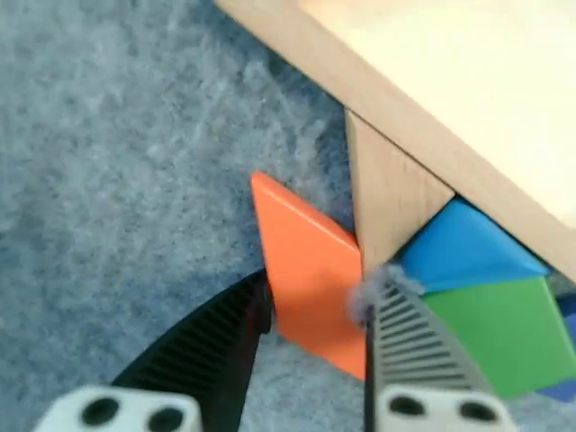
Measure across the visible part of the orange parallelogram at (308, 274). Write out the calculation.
Physical span ≈ 2.6 cm
Edges: (269, 282), (361, 265)
Span in pixels = √((361 − 269)² + (282 − 265)²) = 94 px
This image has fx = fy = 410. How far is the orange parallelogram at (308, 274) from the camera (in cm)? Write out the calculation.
Depth = focal length × physical span ÷ span in pixels = 410 × 2.6 ÷ 94 = 11.3 cm
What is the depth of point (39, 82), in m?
0.094
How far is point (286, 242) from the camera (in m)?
0.109
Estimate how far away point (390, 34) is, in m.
0.088
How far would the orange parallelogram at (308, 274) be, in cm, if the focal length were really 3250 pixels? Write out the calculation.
Depth = focal length × physical span ÷ span in pixels = 3250 × 2.6 ÷ 94 = 89.9 cm
